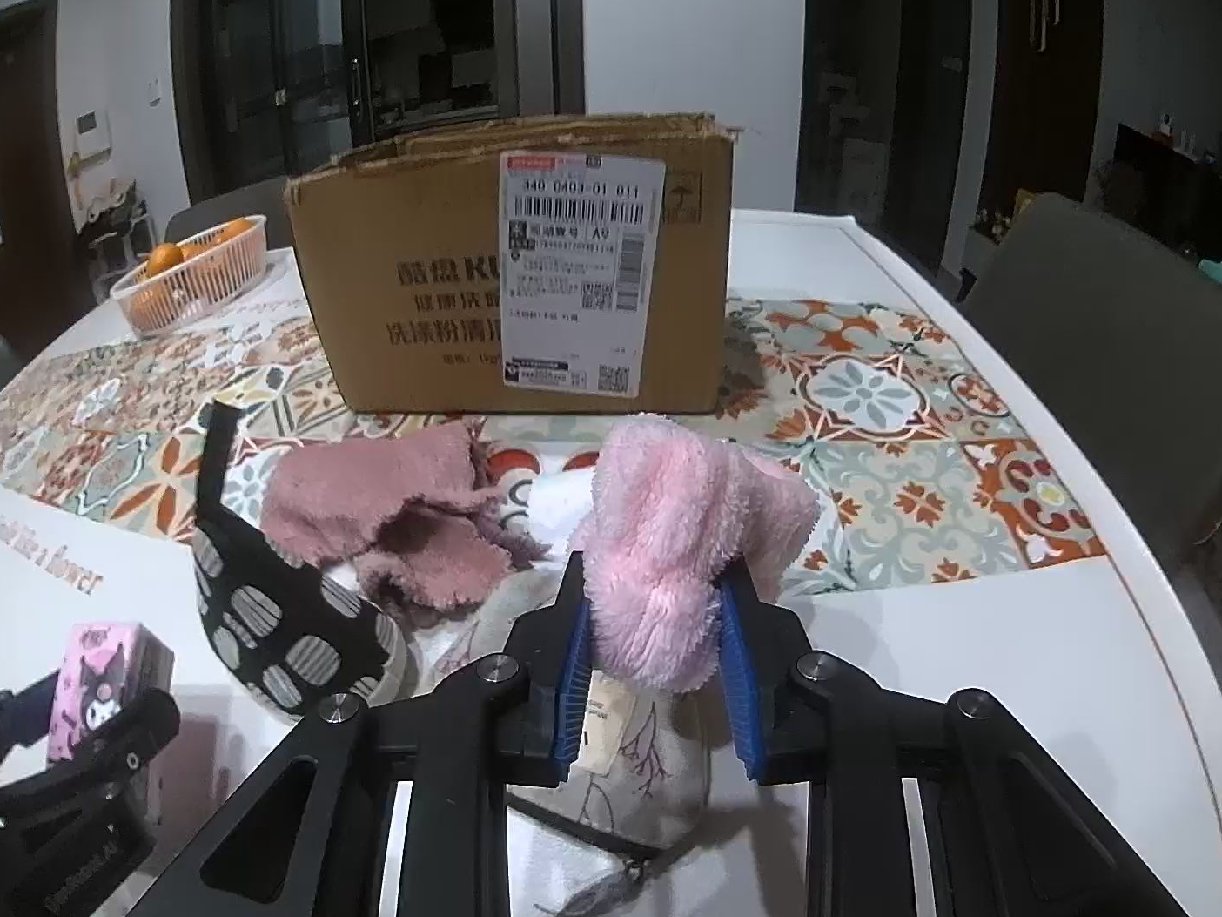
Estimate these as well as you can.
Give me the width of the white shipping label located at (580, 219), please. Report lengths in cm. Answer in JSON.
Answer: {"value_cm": 7}
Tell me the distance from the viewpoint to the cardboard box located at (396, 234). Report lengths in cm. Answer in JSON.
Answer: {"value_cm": 23}
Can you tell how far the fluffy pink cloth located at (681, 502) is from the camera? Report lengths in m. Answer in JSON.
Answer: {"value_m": 0.11}
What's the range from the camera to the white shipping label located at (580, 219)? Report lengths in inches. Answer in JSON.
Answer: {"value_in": 9}
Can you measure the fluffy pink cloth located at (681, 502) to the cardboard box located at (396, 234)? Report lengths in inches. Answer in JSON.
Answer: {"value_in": 8}
